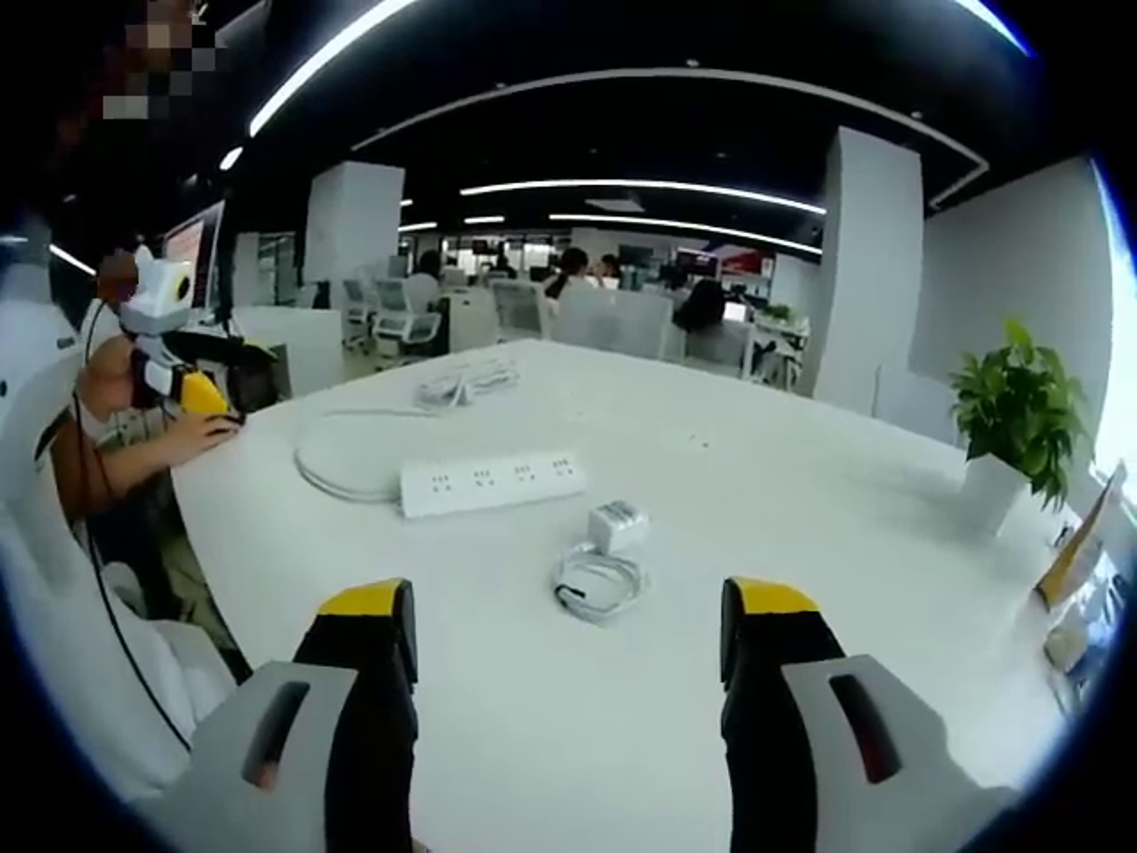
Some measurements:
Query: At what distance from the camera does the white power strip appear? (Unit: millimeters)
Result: roughly 370 millimetres
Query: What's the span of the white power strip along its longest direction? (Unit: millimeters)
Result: roughly 195 millimetres
